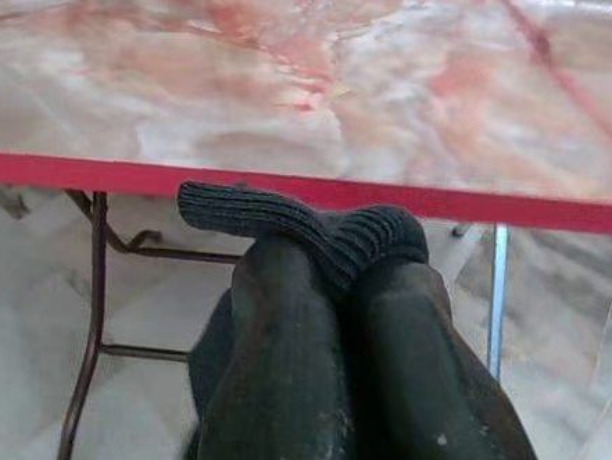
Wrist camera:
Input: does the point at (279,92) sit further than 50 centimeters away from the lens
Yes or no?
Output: No
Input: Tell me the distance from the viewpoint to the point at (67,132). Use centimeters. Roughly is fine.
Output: Somewhere near 24 centimeters.
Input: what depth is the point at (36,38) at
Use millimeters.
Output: Estimated at 298 millimeters.
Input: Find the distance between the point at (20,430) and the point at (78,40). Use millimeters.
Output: Close to 823 millimeters.
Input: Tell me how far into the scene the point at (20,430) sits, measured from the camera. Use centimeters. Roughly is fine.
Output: 90 centimeters, roughly.
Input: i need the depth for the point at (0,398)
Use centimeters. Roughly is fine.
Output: Looks like 95 centimeters.
